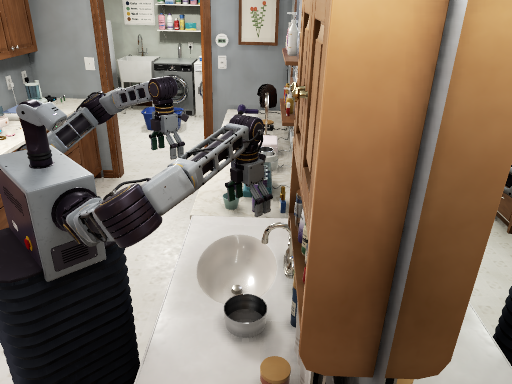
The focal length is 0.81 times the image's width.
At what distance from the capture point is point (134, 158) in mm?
5079

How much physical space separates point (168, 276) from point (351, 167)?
260.5cm

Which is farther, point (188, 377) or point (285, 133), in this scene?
point (285, 133)

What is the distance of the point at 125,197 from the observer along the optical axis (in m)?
0.795

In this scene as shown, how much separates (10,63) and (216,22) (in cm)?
189.5

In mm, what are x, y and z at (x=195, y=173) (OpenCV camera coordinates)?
(-131, -40, 901)

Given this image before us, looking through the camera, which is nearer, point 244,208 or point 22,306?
point 22,306

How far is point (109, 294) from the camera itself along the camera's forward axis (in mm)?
1395

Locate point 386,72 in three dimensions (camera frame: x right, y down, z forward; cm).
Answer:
(16.5, -15.1, 52.4)

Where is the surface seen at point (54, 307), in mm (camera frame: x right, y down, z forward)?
(-615, 353, 1267)

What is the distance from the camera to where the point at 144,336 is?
2.462 m

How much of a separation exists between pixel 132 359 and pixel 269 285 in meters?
0.594

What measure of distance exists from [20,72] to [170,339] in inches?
142.60

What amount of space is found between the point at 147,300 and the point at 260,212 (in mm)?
1888

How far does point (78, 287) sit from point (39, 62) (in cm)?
351.7

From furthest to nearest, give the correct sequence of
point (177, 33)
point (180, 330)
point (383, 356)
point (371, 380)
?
point (177, 33) > point (180, 330) > point (371, 380) > point (383, 356)

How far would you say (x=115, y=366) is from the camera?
1.518 metres

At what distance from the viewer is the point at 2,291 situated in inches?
46.34

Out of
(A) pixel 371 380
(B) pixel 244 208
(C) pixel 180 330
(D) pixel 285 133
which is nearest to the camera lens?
(A) pixel 371 380

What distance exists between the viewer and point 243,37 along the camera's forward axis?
3.884 metres

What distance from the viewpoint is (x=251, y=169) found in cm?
110.1

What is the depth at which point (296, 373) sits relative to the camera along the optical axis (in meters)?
1.180
